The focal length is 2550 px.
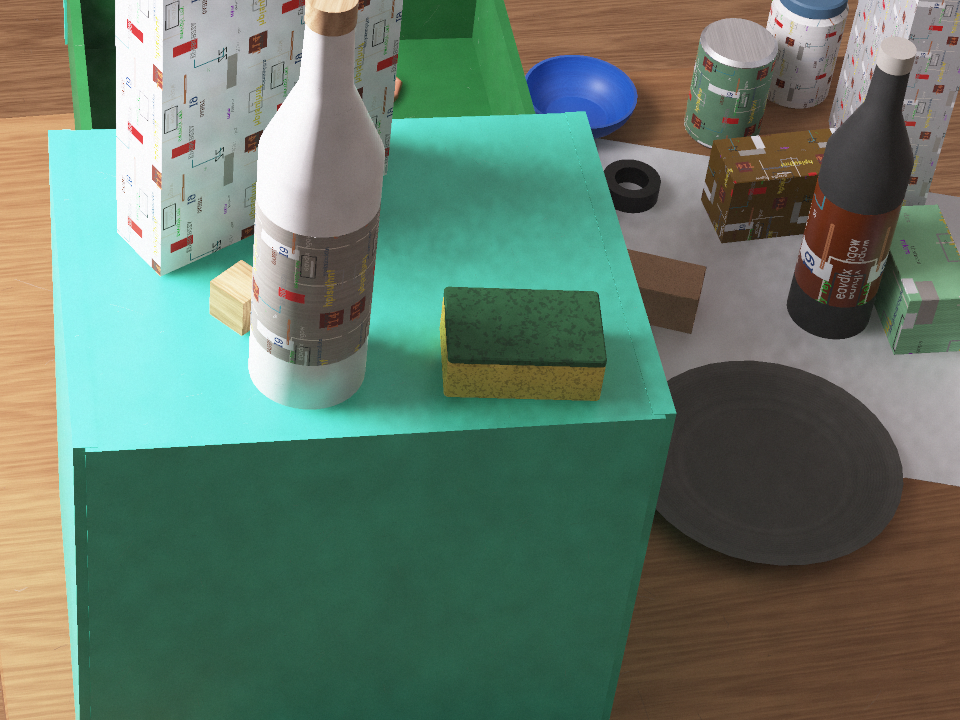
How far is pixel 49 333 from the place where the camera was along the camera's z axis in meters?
2.195

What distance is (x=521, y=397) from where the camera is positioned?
5.431 feet

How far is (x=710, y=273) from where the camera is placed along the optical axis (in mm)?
2328

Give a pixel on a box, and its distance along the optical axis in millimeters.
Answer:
(921,285), 2243 millimeters

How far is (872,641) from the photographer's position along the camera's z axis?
2042 mm

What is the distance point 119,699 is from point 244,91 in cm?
44.1

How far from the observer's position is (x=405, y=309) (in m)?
1.707

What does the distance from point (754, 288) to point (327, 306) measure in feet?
2.706

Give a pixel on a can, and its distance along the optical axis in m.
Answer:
(730, 81), 2.387 m

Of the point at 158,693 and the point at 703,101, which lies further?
the point at 703,101

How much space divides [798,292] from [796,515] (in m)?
0.242

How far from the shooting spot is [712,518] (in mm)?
2105

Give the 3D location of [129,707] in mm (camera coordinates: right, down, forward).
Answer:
(-245, 243, 1784)

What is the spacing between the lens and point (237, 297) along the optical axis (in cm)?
165.8

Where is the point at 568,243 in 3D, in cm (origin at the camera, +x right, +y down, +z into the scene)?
(6.1, -8.1, 176.9)

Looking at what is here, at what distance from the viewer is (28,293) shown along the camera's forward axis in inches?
87.65

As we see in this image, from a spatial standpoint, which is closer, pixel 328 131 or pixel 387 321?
pixel 328 131

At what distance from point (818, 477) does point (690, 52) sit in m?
1.670

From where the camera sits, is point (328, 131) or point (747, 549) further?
point (747, 549)
